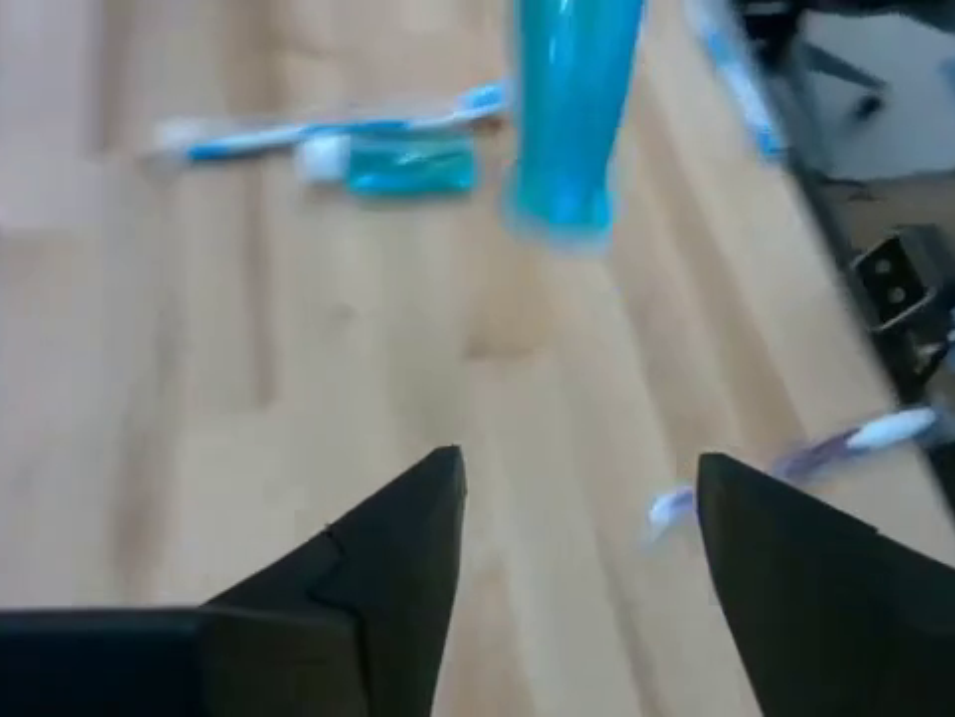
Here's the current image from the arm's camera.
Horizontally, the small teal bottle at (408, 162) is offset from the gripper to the left.
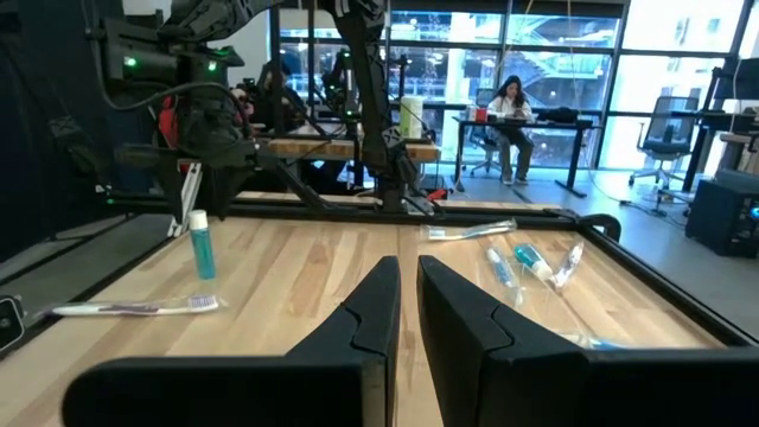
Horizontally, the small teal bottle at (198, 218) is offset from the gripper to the left.
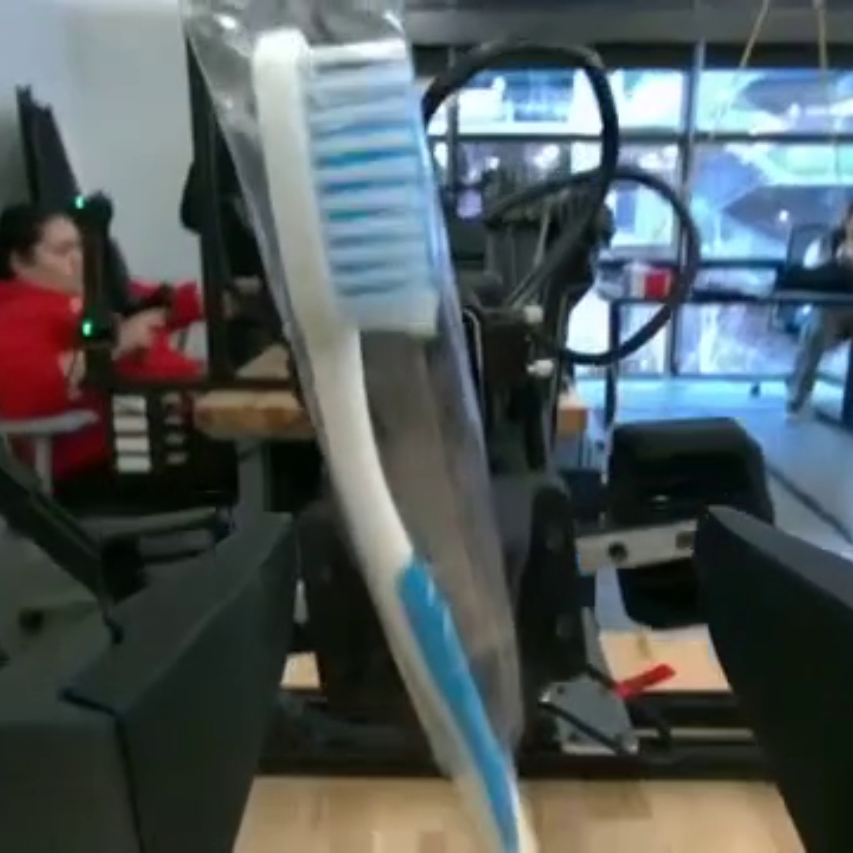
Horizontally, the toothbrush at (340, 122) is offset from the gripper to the left.
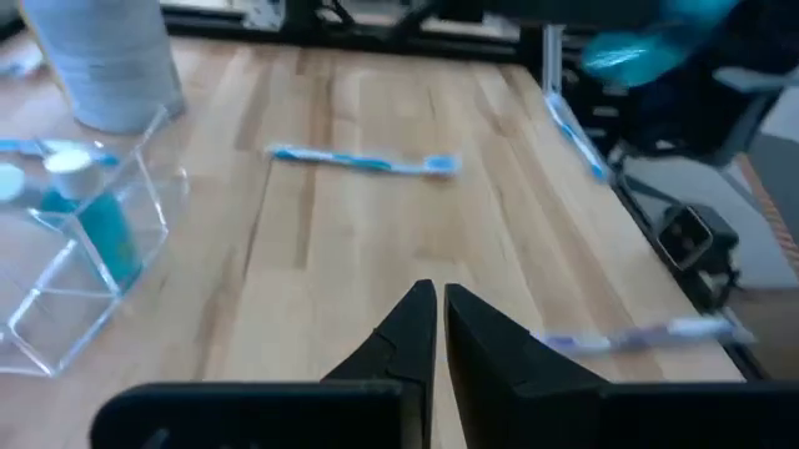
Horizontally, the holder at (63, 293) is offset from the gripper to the left.
